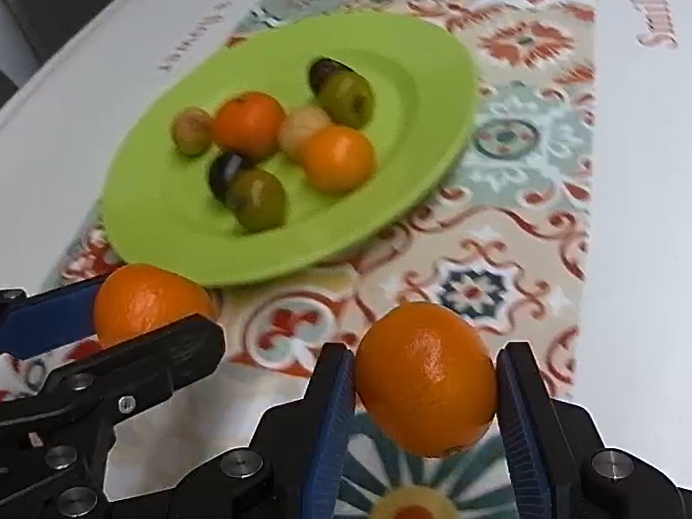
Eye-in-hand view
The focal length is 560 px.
Depth check: is the orange near 424,366 closer to or farther from the camera than the green plate near 161,214 is? Answer closer or farther.
=> closer
The orange near 424,366 is the target. Which way does the green plate near 161,214 have to move in the image to reach it, right or left?
=> right
Based on the image, is the orange near 424,366 more than 1 cm across? Yes or no?
=> yes
